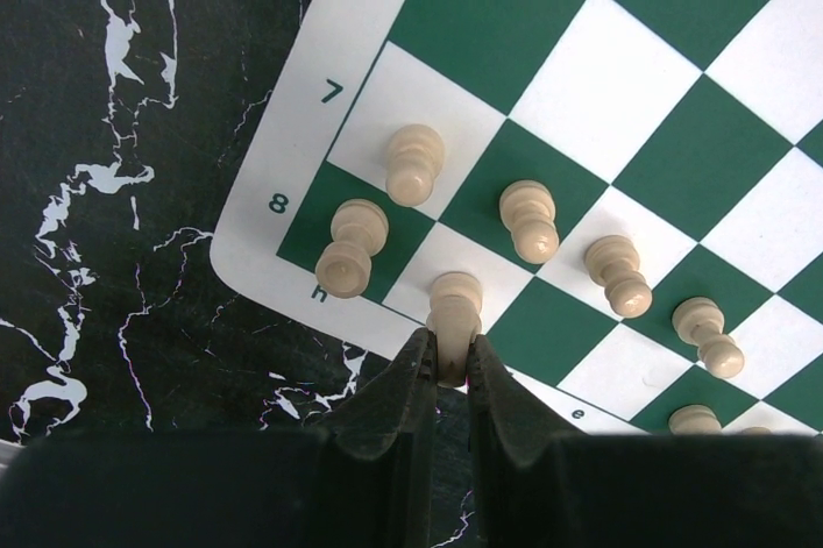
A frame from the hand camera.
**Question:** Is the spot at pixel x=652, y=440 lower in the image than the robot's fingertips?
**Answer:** yes

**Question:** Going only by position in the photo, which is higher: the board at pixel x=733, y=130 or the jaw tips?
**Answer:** the board at pixel x=733, y=130

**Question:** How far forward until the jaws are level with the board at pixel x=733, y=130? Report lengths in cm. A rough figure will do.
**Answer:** ~4 cm

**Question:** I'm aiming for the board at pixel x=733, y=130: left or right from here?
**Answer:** right

